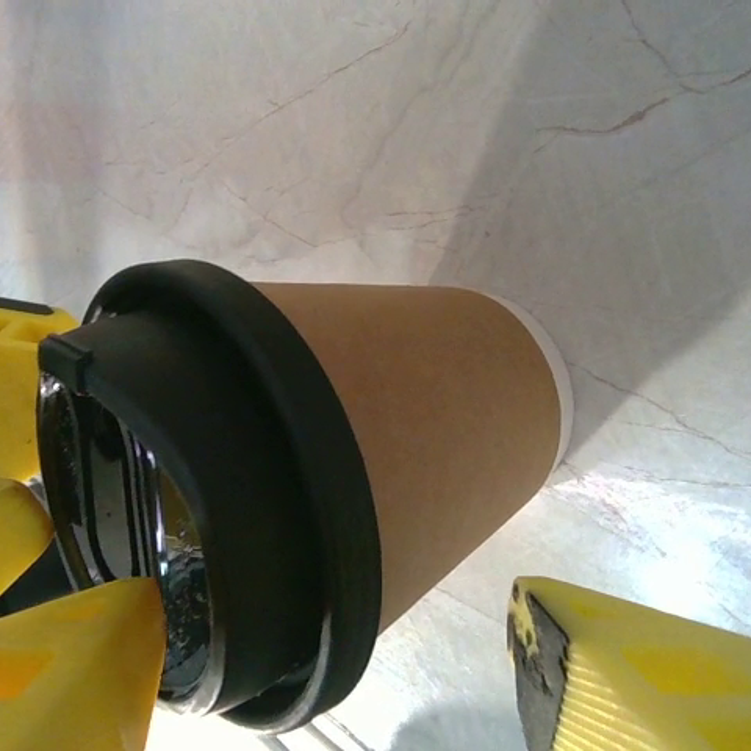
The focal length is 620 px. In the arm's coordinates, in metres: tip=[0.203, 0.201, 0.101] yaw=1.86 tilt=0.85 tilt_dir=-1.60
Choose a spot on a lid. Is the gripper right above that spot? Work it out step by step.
Lid: at (222, 471)
Where the gripper would land: (334, 609)
Gap right in the picture ≈ -0.005 m
Gap up in the picture ≈ 0.025 m
Picture right, in the arm's axes = (cos(yaw), sin(yaw)) = (cos(1.86), sin(1.86)) = (-0.285, 0.958)
Picture up, in the arm's axes = (-sin(yaw), cos(yaw)) = (-0.958, -0.285)
Move = gap right * picture right + gap up * picture up = -0.005 * (-0.285, 0.958) + 0.025 * (-0.958, -0.285) = (-0.023, -0.012) m
Target = tip + move = (0.203, 0.201) + (-0.023, -0.012) = (0.180, 0.189) m
Distance to move = sqrt((-0.023)^2 + (-0.012)^2) = 0.026 m
Lined up (within 0.02 m)? 0.026 >= 0.02, so no
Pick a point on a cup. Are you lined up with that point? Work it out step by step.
Cup: at (440, 406)
Where the gripper would land: (334, 609)
Gap right in the picture ≈ -0.005 m, ignoring height (the point only appears right of the landing spot because of the viewpoint)
Gap up in the picture ≈ 0.025 m
Picture right, in the arm's axes = (cos(yaw), sin(yaw)) = (cos(1.86), sin(1.86)) = (-0.285, 0.958)
Picture up, in the arm's axes = (-sin(yaw), cos(yaw)) = (-0.958, -0.285)
Move = gap right * picture right + gap up * picture up = -0.005 * (-0.285, 0.958) + 0.025 * (-0.958, -0.285) = (-0.023, -0.012) m
Target = tip + move = (0.203, 0.201) + (-0.023, -0.012) = (0.180, 0.189) m
Distance to move = sqrt((-0.023)^2 + (-0.012)^2) = 0.026 m
Lined up (within 0.02 m)? 0.026 >= 0.02, so no
